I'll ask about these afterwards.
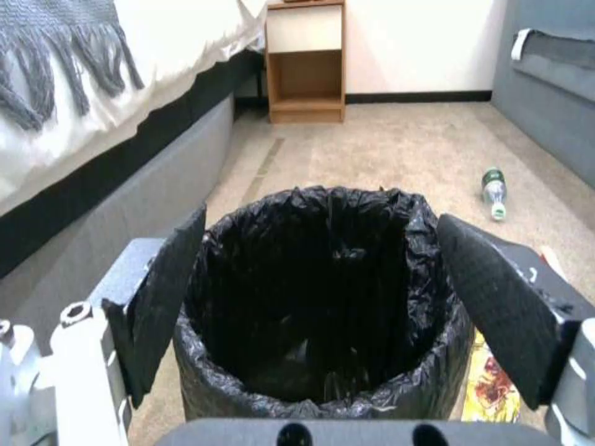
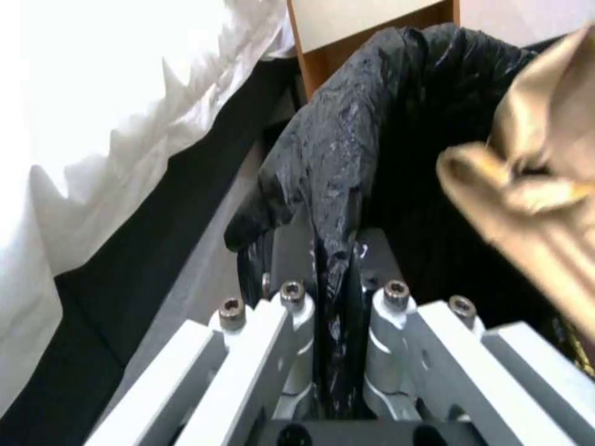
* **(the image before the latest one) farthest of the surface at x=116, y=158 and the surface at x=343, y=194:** the surface at x=116, y=158
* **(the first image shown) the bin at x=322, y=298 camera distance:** 41.8 cm
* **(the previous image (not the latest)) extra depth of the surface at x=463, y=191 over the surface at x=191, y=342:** 77.5 cm
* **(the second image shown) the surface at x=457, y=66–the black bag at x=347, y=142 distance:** 8.1 cm
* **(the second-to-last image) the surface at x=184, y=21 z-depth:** 78.4 cm
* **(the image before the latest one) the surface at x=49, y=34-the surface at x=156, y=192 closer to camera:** the surface at x=49, y=34
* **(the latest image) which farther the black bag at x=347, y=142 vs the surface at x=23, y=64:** the surface at x=23, y=64
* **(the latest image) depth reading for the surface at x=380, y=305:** 8.6 cm
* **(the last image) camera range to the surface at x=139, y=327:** 37.0 cm
